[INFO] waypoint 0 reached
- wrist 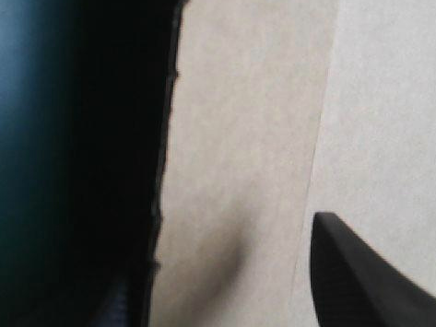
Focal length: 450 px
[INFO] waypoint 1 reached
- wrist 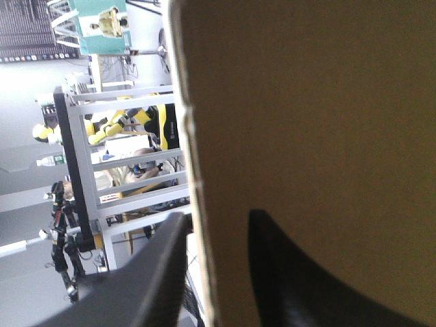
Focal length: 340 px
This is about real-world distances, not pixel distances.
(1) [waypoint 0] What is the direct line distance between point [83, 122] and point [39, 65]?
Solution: 1.4 cm
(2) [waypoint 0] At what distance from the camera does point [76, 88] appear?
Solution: 9.4 cm
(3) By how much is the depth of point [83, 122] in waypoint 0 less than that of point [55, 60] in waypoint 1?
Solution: 466.8 cm
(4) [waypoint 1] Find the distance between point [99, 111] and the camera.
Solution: 166.8 cm
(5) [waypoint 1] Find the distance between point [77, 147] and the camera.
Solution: 162.8 cm
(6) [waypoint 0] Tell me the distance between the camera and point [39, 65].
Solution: 8.8 cm
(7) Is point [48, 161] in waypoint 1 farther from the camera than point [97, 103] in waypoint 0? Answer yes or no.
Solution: Yes
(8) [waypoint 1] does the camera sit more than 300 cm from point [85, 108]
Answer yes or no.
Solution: No
